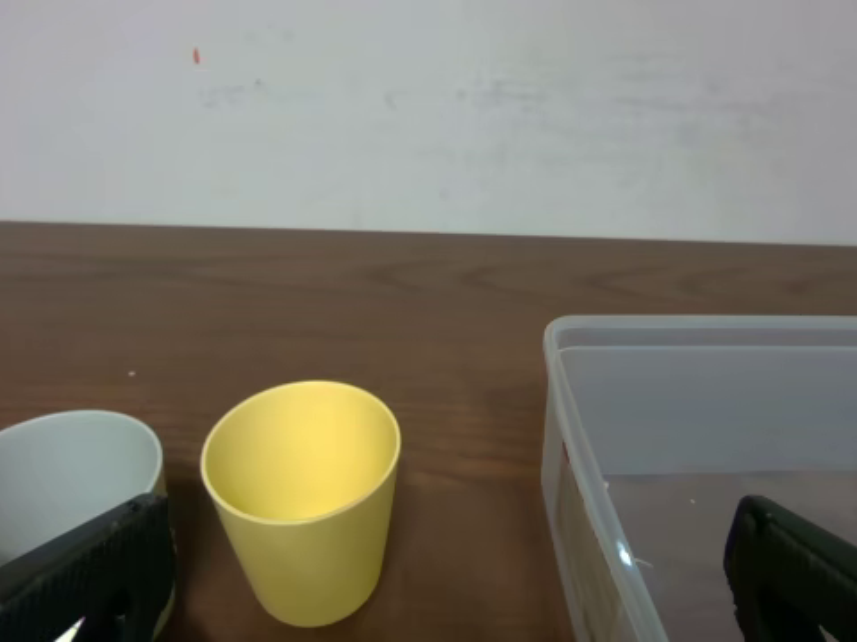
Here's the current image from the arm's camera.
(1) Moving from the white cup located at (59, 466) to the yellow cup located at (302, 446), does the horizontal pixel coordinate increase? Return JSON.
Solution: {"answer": "yes"}
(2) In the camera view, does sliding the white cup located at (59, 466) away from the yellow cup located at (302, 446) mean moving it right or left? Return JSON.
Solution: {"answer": "left"}
